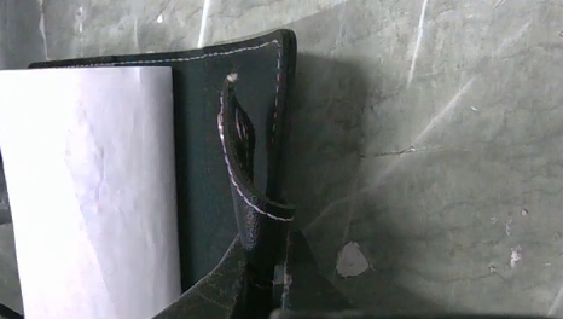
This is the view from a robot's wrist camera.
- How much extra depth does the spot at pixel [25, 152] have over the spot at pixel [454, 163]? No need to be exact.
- 8 cm
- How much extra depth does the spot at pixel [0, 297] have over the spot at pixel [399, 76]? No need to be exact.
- 21 cm
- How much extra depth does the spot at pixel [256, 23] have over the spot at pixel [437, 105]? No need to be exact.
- 4 cm
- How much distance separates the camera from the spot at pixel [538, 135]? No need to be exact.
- 11 cm
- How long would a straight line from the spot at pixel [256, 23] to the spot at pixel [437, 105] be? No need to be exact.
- 6 cm
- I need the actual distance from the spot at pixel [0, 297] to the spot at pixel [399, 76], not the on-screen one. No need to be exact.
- 31 cm
